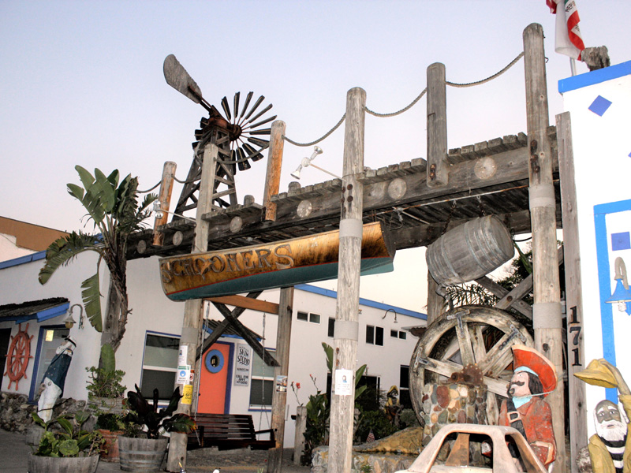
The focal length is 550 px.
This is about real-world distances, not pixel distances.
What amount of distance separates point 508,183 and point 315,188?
2942mm

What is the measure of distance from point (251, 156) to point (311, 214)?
431 centimetres

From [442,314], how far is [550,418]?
4030mm

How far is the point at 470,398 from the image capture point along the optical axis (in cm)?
798

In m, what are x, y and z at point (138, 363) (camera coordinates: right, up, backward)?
(-3.97, -2.84, -12.36)

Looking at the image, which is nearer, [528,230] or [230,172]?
[528,230]

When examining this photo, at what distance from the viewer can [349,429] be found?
7.07 meters

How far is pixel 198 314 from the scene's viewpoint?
1006 cm

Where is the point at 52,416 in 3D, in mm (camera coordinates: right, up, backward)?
(-5178, -3549, -10873)

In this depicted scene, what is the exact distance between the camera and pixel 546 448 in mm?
5071

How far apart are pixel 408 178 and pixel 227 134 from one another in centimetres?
643

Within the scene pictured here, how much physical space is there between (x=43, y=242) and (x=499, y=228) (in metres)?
24.6

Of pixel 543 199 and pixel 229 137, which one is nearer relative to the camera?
pixel 543 199

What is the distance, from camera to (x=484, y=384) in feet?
26.2

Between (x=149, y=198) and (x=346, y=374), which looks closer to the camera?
(x=346, y=374)

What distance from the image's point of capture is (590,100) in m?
6.42

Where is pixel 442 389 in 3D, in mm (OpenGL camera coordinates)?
(1908, -2297, -8184)

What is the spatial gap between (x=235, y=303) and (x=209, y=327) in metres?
1.75

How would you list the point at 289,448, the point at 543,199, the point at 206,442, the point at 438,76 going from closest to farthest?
the point at 543,199 → the point at 438,76 → the point at 206,442 → the point at 289,448

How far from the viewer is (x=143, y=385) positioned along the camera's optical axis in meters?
12.5

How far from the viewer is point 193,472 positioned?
9171 millimetres

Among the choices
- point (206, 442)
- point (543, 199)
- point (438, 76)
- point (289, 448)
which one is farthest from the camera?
point (289, 448)

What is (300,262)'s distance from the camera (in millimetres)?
8575
